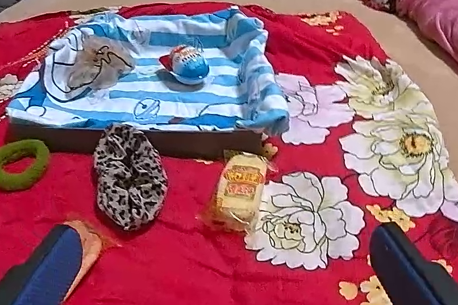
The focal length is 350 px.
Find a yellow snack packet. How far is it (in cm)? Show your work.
Pixel: (236, 192)
Opposite edges: (216, 185), (261, 197)
Span in the image = √((261 − 216)² + (197 − 185)²) = 47 px
Actual span ≈ 4.0 cm
Distance = focal length × actual span / span in the image = 350 × 4.0 / 47 = 29.8 cm
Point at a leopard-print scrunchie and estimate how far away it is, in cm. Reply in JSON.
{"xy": [128, 177], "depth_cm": 31.1}
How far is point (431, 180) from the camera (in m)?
0.311
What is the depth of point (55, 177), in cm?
33.9
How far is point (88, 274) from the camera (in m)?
0.249
